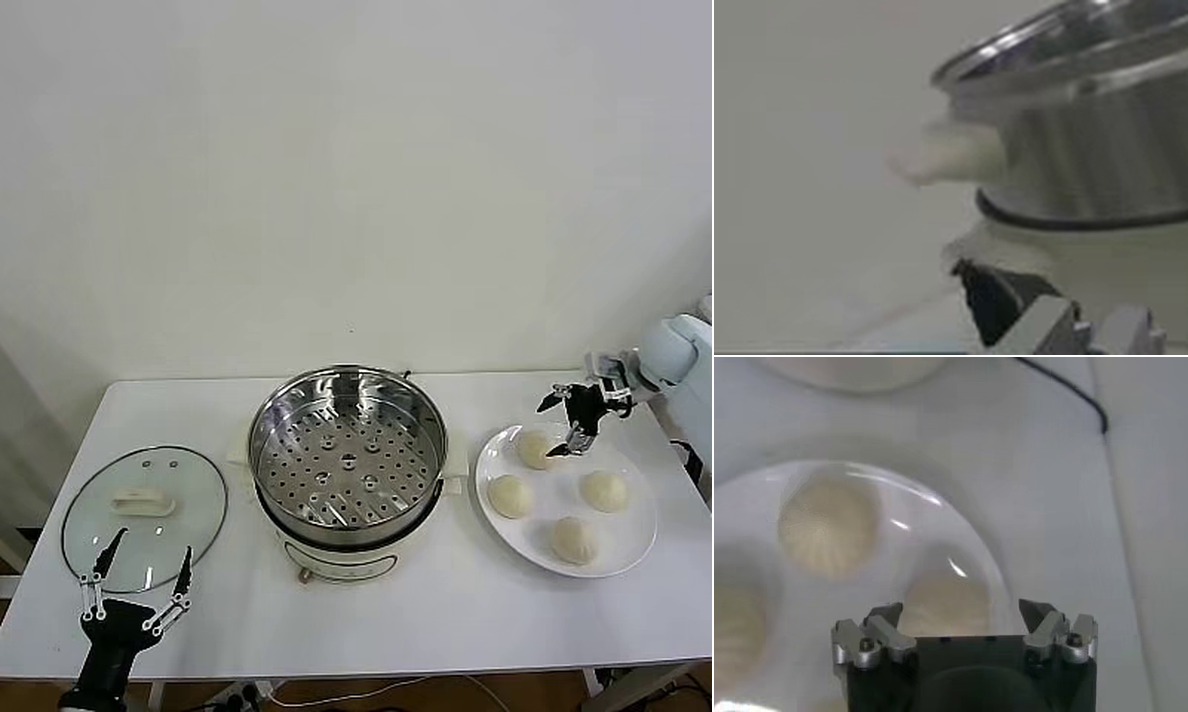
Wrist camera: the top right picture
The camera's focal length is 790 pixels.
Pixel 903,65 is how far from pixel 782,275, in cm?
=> Estimated: 21.0 centimeters.
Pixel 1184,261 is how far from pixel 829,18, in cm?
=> Estimated: 41.2 centimeters.
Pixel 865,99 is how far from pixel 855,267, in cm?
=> Estimated: 14.9 centimeters.
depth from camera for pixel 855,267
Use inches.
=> Pixel 855,267 sits about 27.5 inches away.
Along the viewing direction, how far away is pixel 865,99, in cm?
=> Pixel 865,99 sits about 67.4 centimeters away.
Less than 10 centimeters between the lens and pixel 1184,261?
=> Nope
